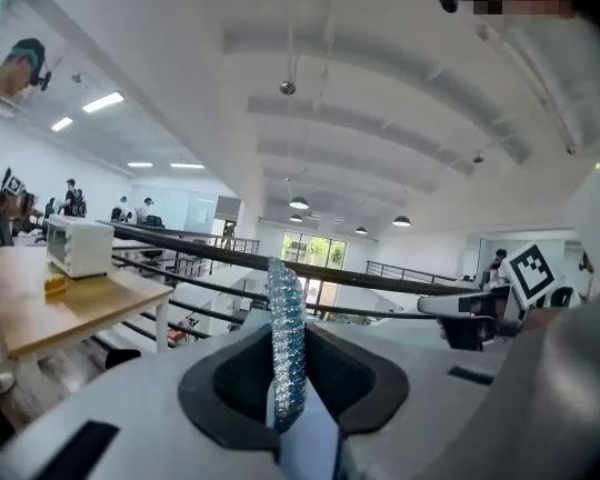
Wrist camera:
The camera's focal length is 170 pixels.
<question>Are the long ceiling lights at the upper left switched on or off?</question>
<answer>switched on</answer>
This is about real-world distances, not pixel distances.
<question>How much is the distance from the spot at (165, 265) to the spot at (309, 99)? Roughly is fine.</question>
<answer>3.8 m.</answer>
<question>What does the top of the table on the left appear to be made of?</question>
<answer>wood</answer>
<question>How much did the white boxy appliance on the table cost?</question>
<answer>The photo doesn't show what the appliance cost, so I can't tell.</answer>
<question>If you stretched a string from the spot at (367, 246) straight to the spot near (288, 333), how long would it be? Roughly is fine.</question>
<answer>7.9 m.</answer>
